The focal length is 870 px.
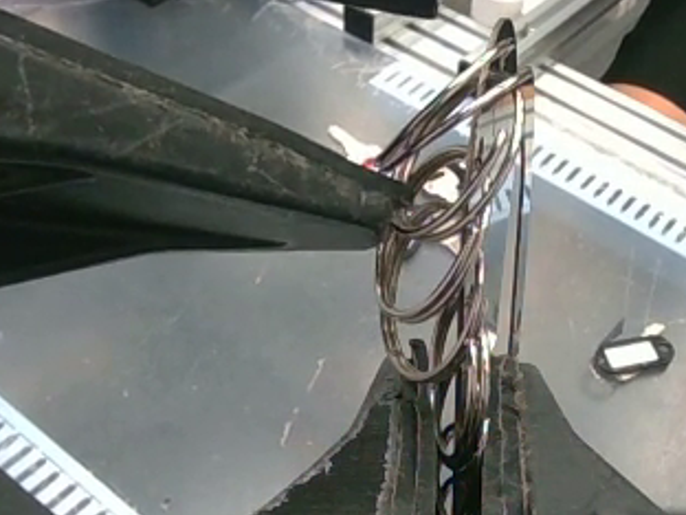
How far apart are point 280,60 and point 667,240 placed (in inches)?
12.59

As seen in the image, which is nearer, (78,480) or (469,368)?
(469,368)

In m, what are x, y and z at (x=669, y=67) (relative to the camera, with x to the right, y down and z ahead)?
(0.298, -0.175, 0.758)

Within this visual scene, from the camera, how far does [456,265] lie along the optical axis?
0.10 metres

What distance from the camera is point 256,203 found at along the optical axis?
0.09 meters

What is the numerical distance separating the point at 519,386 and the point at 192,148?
0.204 ft

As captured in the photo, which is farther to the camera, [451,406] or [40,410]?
[40,410]

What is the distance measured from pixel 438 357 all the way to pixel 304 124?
53.1cm

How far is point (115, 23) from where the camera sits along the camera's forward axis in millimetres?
701

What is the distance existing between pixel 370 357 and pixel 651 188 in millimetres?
243

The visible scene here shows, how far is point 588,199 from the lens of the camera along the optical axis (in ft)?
1.87

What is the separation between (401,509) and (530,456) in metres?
0.02

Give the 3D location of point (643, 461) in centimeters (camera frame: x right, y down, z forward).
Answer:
(15.8, 10.8, 43.6)

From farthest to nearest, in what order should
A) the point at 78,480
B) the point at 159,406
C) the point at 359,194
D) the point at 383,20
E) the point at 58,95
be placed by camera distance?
the point at 383,20, the point at 159,406, the point at 78,480, the point at 359,194, the point at 58,95

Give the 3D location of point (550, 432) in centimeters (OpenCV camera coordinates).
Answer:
(2.5, 2.1, 10.2)

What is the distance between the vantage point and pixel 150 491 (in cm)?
43.5

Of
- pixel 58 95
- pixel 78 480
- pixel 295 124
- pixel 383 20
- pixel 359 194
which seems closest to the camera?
pixel 58 95

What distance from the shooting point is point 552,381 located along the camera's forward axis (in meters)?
0.47

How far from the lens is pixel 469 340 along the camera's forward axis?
0.10m

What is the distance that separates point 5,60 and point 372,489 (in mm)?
51

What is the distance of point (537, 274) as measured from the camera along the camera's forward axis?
0.53m

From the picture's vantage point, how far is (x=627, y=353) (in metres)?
0.47

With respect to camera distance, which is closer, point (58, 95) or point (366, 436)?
point (58, 95)
